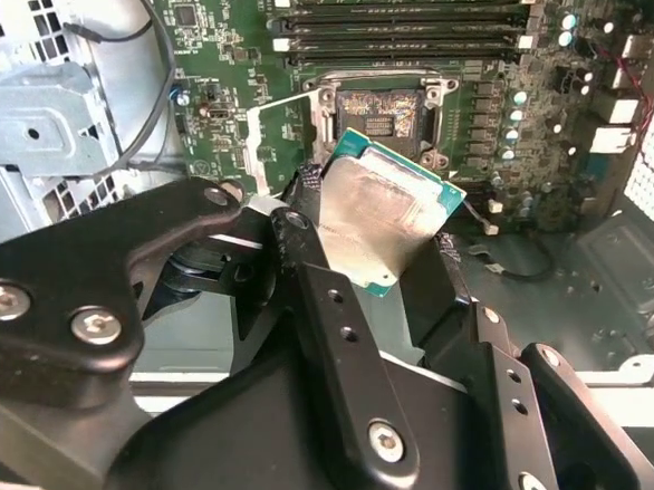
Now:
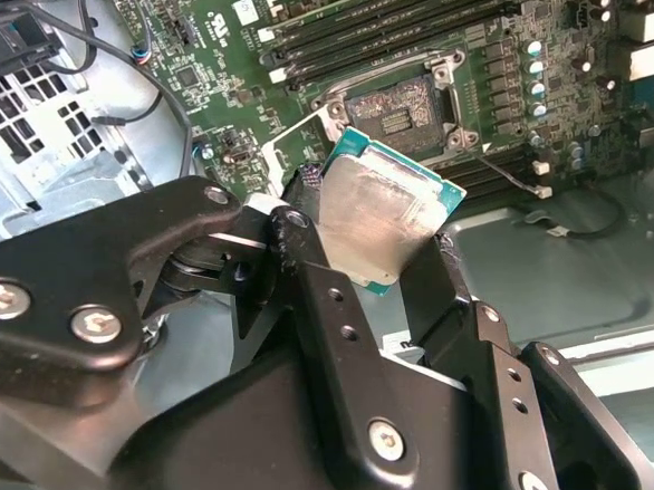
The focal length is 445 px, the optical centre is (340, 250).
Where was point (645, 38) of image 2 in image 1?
[611, 120]
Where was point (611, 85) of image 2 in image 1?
[571, 151]
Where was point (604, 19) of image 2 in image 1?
[583, 92]
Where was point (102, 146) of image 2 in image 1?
[67, 57]
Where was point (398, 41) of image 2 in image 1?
[404, 51]
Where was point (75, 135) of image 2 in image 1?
[41, 35]
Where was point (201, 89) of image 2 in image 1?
[196, 33]
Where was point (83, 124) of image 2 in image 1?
[52, 26]
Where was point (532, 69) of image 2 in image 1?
[512, 116]
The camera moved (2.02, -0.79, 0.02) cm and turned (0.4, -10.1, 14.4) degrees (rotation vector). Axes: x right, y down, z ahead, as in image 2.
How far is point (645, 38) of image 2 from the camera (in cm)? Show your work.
Match in image 1: (611, 120)
Lens distortion: small
With the camera's turn undone = (611, 120) rotated by (-0.4, 10.1, -14.4) degrees = (682, 25)
Parallax in x = 682 - 645 = 37 px
Pixels from centre = 682 - 340 = 342 px
Depth = (focal length · move right - pixels from centre · move ahead) / parallax = (445 · 2.02 - 342 · 0.02) / 37 = (898.9 - 6.84) / 37 = 892.06 / 37 = 24.1 cm
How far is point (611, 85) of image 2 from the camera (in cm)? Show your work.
Match in image 1: (571, 151)
Lens distortion: small
With the camera's turn undone = (571, 151) rotated by (-0.4, 10.1, -14.4) degrees = (643, 73)
Parallax in x = 643 - 611 = 32 px
Pixels from centre = 643 - 340 = 303 px
Depth = (focal length · move right - pixels from centre · move ahead) / parallax = (445 · 2.02 - 303 · 0.02) / 32 = (898.9 - 6.06) / 32 = 892.84 / 32 = 27.9 cm
